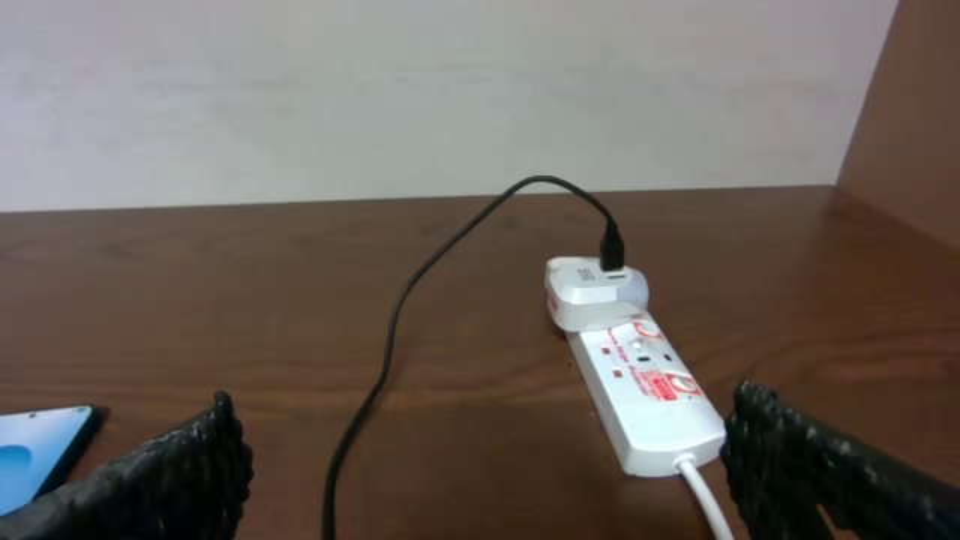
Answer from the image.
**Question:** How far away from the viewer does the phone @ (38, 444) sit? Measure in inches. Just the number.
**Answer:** 11.1

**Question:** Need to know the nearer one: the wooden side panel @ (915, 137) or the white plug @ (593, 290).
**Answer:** white plug

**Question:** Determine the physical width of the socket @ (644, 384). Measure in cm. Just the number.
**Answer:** 6.7

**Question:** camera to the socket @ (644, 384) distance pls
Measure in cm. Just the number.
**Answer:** 30.2

